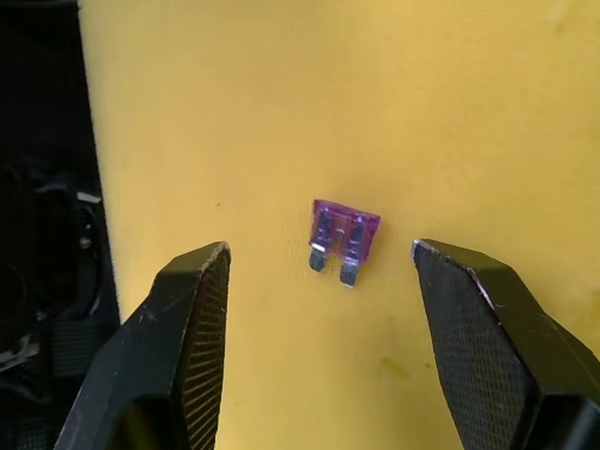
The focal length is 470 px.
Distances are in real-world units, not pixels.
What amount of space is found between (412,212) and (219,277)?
4.6cm

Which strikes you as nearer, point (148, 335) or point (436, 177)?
point (148, 335)

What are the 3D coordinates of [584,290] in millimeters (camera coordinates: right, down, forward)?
(50, 11, 83)

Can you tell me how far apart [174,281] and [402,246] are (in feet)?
0.180

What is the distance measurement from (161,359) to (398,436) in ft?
0.193

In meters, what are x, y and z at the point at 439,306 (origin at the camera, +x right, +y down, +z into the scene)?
(0.026, 0.015, 0.086)

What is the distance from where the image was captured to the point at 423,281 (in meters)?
0.101

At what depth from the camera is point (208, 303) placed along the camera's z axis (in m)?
0.077

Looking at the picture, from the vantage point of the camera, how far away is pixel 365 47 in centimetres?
11.6

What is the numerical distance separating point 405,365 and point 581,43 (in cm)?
7.1

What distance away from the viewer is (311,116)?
12.6cm

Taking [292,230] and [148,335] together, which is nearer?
[148,335]

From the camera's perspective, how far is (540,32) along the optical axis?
0.090m

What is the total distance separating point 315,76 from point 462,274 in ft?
0.237

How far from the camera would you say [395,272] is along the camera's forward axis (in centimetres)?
10.7

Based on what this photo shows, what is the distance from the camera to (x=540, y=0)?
90 millimetres

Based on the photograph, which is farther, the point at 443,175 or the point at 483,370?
the point at 443,175

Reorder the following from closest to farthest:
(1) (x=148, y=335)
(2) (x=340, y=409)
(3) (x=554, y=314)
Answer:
(1) (x=148, y=335)
(3) (x=554, y=314)
(2) (x=340, y=409)

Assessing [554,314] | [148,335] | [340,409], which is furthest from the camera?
[340,409]

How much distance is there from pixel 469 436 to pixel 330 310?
48 mm

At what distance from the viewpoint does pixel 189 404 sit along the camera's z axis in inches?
2.43

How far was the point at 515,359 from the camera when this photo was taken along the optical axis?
2.43 inches

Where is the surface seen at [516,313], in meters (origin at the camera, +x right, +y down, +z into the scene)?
(0.031, 0.013, 0.067)
